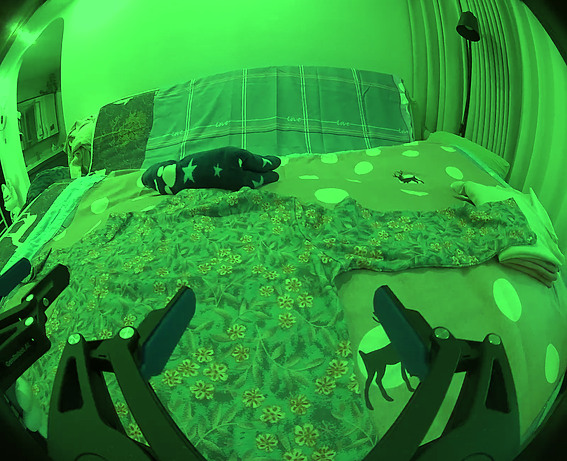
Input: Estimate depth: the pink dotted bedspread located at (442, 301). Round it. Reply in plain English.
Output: Measured from the camera, the pink dotted bedspread located at (442, 301) is 0.20 m away.
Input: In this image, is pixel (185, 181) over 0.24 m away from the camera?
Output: yes
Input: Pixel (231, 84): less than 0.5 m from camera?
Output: no
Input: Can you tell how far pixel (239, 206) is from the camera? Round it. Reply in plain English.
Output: From where the picture was taken, pixel (239, 206) is about 0.39 m away.
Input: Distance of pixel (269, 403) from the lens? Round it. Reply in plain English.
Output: Relative to the camera, pixel (269, 403) sits at a depth of 0.13 m.
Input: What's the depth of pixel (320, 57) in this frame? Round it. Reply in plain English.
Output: The distance from the camera to pixel (320, 57) is 1.01 m.
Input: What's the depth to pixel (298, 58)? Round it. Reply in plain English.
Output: Measured from the camera, pixel (298, 58) is 1.00 m away.
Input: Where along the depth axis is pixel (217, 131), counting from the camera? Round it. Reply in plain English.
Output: From the viewpoint of this photo, pixel (217, 131) is 0.97 m away.
